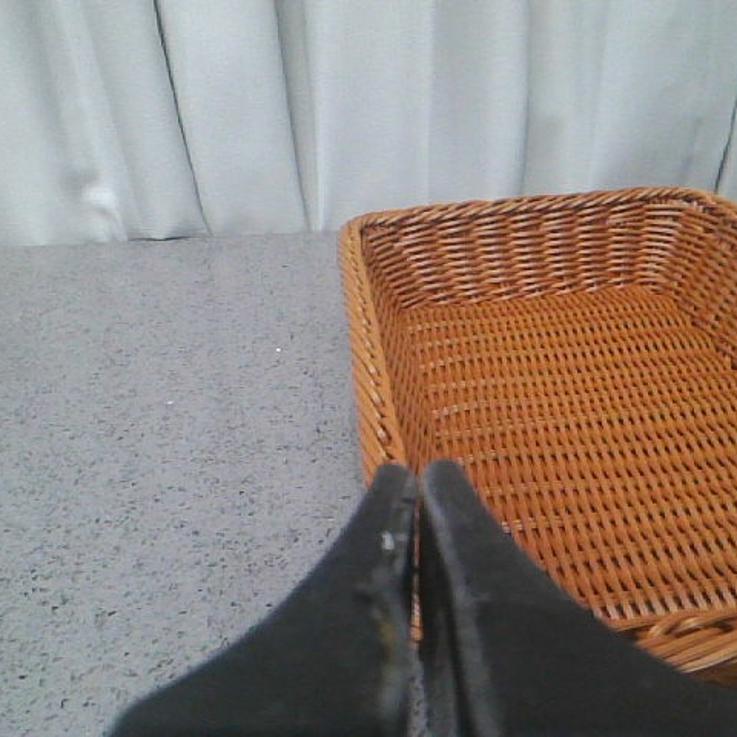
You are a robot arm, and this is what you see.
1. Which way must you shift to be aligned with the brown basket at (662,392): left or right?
right
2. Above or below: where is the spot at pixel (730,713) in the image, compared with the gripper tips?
below
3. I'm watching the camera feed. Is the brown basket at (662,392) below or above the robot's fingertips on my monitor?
above
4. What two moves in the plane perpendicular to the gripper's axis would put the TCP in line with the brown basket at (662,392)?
right: 130 mm, down: 89 mm
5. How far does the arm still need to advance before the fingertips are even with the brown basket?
around 251 mm
